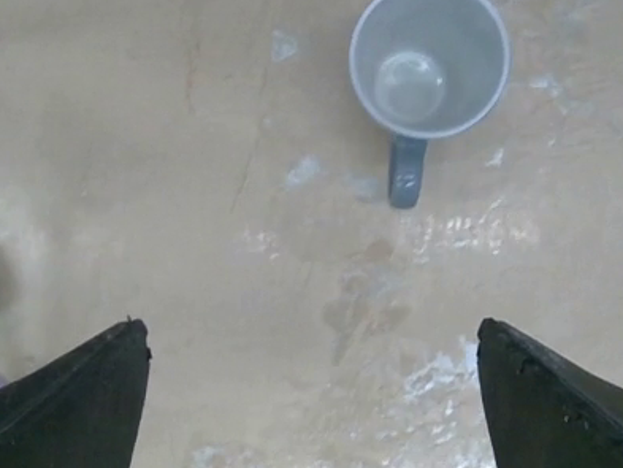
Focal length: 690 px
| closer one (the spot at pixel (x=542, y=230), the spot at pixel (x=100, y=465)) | The spot at pixel (x=100, y=465). |
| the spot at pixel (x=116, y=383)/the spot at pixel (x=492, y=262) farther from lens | The spot at pixel (x=492, y=262). |
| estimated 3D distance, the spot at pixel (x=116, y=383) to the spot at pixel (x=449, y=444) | 30.2 cm. |
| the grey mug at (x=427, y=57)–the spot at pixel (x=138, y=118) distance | 16.3 cm. |
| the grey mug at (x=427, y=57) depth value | 37.7 cm. |
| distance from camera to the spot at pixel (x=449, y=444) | 38.8 cm. |
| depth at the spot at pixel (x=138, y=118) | 38.7 cm. |
